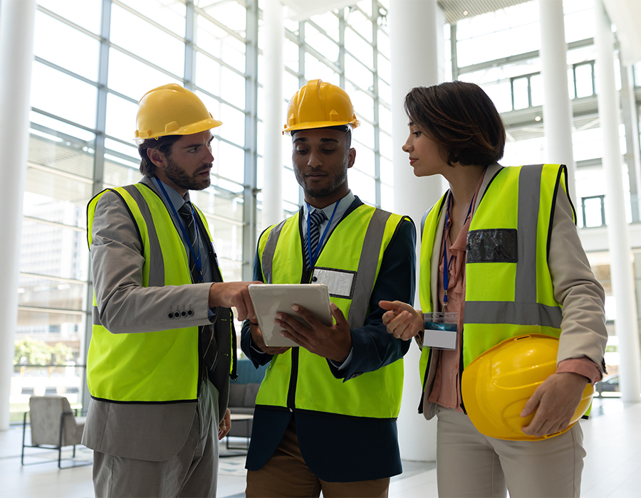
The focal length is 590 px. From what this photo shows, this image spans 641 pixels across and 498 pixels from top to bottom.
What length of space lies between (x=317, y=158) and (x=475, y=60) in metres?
23.3

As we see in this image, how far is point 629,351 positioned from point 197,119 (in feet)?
57.0

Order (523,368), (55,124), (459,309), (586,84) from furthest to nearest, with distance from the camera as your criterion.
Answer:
(586,84), (55,124), (459,309), (523,368)

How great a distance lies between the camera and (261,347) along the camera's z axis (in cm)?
221

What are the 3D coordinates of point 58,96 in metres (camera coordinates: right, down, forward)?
(-4.93, -2.87, 10.98)

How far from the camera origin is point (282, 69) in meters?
14.4

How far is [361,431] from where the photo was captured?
6.70 feet

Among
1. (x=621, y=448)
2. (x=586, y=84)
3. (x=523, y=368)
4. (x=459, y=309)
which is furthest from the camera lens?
(x=586, y=84)

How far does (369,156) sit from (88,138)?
1054cm

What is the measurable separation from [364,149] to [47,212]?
11.2m

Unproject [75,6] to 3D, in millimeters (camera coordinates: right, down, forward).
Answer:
(-4821, -4793, 11531)

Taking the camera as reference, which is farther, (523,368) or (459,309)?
(459,309)

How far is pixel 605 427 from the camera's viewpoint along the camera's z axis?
10.6 metres

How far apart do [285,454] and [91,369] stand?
0.79 meters

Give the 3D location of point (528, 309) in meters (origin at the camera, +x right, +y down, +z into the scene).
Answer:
(0.62, 0.18, 1.75)

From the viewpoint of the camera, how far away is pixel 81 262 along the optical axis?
37.2 ft

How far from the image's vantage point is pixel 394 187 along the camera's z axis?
6926mm

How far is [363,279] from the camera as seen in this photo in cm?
218

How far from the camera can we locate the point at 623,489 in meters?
5.65

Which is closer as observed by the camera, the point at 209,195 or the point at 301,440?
the point at 301,440

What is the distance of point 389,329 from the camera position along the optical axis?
1942 millimetres

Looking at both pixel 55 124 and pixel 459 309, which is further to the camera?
pixel 55 124

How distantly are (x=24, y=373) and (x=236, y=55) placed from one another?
9.64 meters
